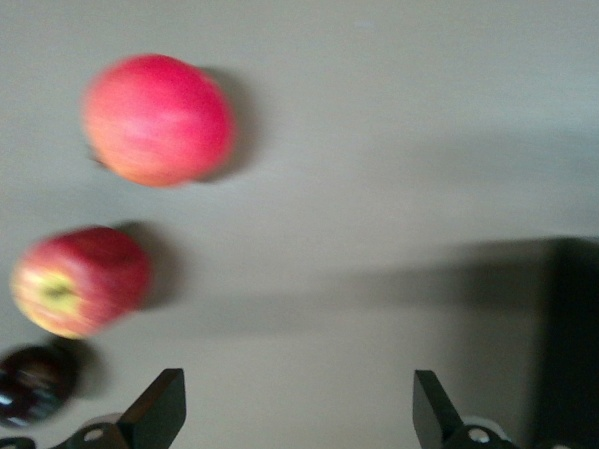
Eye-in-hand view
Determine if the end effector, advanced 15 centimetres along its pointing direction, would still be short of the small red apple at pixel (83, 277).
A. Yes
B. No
B. No
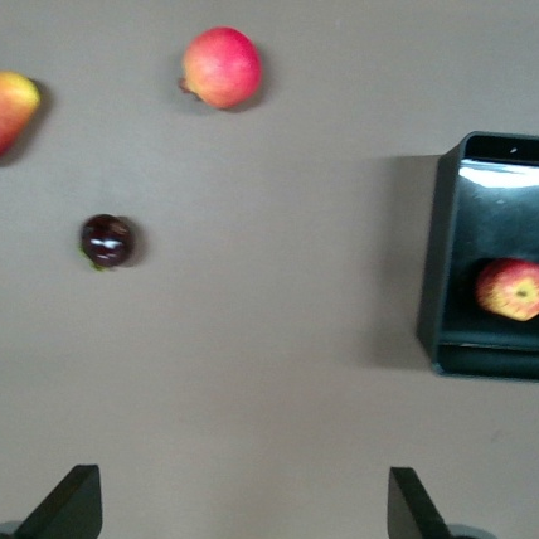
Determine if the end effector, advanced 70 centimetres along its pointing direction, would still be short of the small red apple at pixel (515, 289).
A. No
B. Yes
A. No
